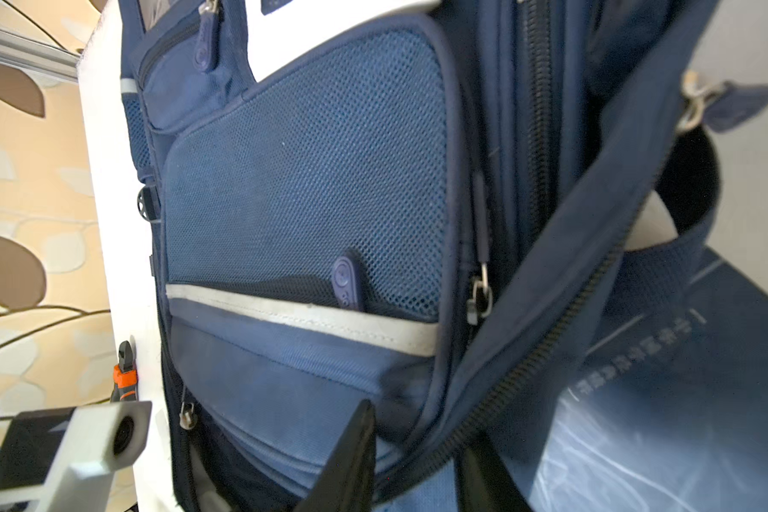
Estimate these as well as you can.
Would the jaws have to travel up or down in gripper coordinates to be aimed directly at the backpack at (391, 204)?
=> Up.
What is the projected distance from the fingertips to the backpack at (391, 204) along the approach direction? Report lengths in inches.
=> About 1.2 inches.
